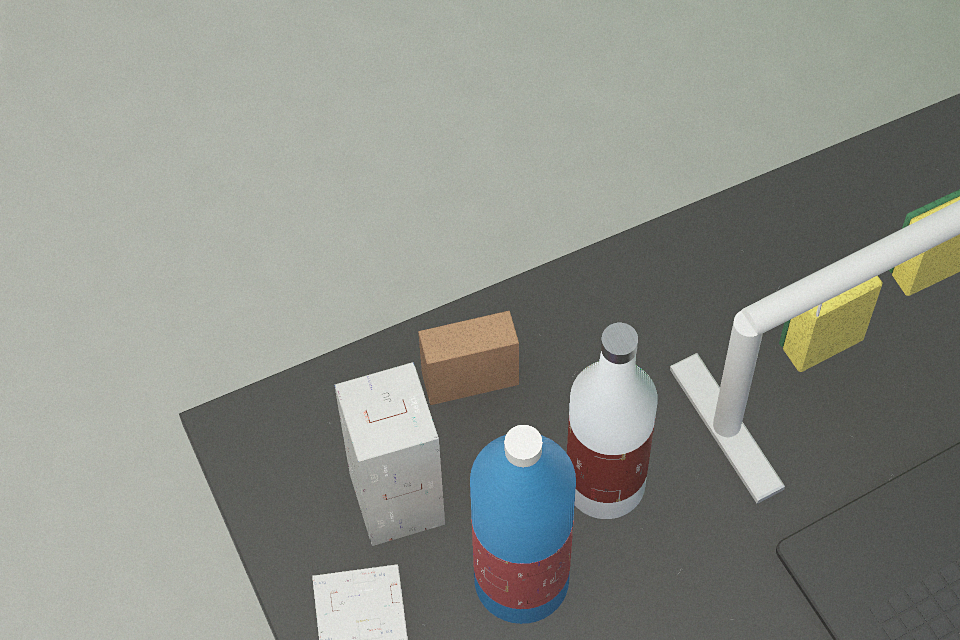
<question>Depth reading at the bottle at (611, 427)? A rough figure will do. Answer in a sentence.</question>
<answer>The bottle at (611, 427) lies at roughly 1.8 m from the camera.</answer>
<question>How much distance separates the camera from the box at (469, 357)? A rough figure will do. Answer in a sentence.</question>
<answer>The depth of the box at (469, 357) is 2.0 m.</answer>
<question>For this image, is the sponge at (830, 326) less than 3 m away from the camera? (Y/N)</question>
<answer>Y.</answer>
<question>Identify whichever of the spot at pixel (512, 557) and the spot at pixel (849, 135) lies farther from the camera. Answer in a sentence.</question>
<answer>In this photo, of the spot at pixel (512, 557) and the spot at pixel (849, 135), the more distant one is the spot at pixel (849, 135).</answer>
